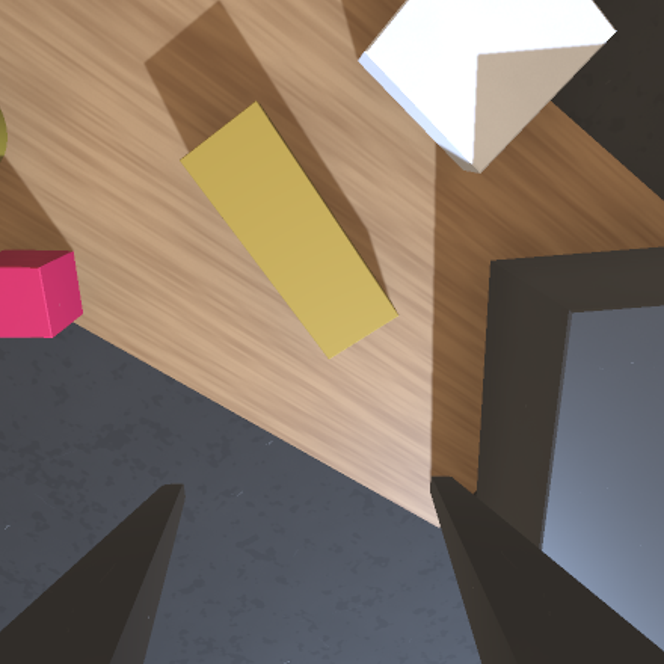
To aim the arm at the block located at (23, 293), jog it 114 millimetres left and 19 millimetres up.
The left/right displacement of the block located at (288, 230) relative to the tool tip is 6 millimetres left.
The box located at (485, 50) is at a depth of 171 millimetres.
